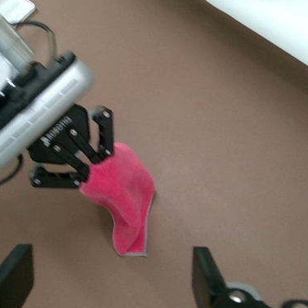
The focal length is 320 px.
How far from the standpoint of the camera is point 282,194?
575mm

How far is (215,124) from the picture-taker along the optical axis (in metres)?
0.637

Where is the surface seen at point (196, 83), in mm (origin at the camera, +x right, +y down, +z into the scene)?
(90, -150, 675)

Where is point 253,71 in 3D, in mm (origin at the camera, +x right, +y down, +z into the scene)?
(208, -173, 667)

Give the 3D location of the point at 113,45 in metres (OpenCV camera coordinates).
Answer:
(-0.096, -0.259, 0.738)

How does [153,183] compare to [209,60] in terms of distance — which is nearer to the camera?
[153,183]

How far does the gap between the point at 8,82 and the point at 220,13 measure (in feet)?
1.924

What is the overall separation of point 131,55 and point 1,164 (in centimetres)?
49.7

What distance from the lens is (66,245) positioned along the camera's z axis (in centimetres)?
59.0

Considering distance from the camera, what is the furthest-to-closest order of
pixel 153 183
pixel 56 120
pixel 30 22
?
pixel 30 22 > pixel 153 183 > pixel 56 120

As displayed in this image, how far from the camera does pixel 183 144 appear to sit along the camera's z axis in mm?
630

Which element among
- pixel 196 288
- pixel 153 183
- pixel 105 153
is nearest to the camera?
pixel 196 288

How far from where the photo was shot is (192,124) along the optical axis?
25.33 inches

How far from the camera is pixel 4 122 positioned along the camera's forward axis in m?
0.288

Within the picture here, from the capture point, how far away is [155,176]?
0.616m

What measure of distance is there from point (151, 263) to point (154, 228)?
60 millimetres

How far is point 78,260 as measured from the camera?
578mm

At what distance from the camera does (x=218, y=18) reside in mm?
725

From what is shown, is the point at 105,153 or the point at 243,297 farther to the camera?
the point at 105,153

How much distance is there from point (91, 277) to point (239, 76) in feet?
1.615

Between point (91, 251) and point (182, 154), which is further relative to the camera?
point (182, 154)

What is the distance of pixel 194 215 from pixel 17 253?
0.467 meters

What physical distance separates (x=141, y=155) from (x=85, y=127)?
0.934 ft
